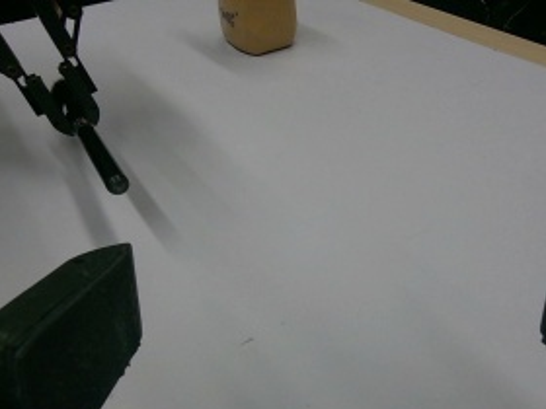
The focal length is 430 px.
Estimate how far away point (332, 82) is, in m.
0.381
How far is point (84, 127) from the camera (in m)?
0.263
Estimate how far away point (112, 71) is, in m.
0.406
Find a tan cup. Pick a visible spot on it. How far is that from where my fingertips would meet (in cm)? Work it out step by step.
Where the fingertips would meet: at (337, 257), depth: about 11.2 cm
Tan cup: at (256, 20), depth: about 40.0 cm
Forward = object depth - fingertip depth = 40.0 - 11.2 = 28.8 cm
Right of the fingertips: about -5.3 cm
Down from the fingertips: about -20.8 cm
Straight-line distance = sqrt(forward^2 + right^2 + down^2) = sqrt(28.8^2 + (-5.3)^2 + (-20.8)^2) = 35.9 cm
